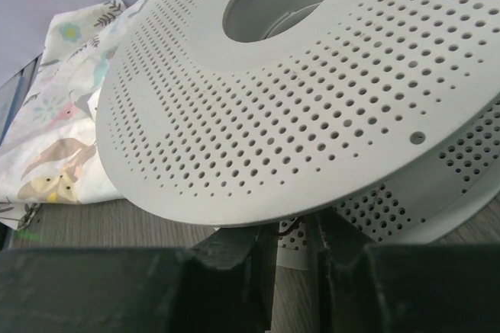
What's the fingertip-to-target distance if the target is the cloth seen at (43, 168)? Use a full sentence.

The gap between the jaw tips and the cloth is about 0.202 meters.

